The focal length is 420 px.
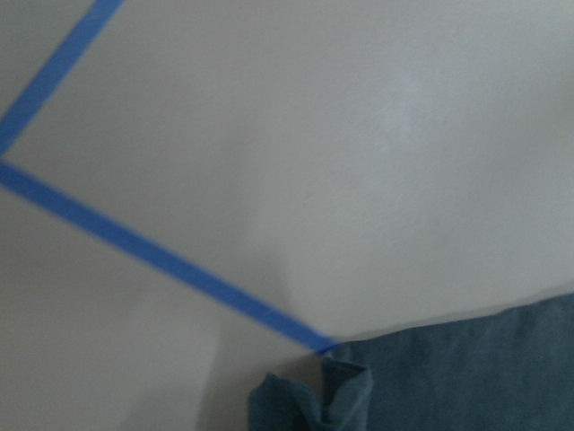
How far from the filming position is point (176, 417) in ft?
0.620

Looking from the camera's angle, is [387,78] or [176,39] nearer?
[176,39]

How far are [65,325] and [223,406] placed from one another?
8.0cm

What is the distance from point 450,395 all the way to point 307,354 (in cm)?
9.1

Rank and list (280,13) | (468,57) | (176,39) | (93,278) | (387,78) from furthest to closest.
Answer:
(468,57) → (387,78) → (280,13) → (176,39) → (93,278)

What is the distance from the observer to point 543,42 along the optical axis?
0.991ft

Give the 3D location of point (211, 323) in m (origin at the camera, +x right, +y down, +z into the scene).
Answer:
(-0.036, 0.050, 0.199)

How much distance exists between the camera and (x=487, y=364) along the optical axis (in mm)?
248

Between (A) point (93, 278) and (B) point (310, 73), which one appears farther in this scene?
(B) point (310, 73)

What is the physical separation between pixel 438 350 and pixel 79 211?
0.200m

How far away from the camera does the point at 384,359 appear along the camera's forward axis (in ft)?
0.736

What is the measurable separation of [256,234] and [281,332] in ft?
0.166

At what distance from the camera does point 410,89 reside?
0.830 ft

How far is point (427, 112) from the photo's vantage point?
0.256 meters

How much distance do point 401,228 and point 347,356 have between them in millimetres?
78

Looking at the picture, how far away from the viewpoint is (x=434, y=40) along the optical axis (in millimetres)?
264

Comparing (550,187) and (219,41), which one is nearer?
(219,41)

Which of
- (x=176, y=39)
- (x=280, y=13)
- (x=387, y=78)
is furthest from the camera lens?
(x=387, y=78)

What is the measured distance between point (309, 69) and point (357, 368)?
0.162 meters

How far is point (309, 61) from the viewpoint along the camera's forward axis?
0.230 m

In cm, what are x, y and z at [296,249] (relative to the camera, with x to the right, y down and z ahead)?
(0.5, 1.6, 21.7)

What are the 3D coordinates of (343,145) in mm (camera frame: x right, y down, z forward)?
(31, -40, 233)

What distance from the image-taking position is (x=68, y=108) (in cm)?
18.5
